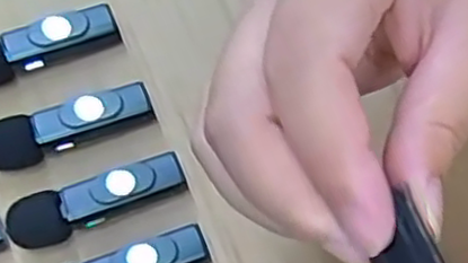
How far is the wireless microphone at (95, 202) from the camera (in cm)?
28.7
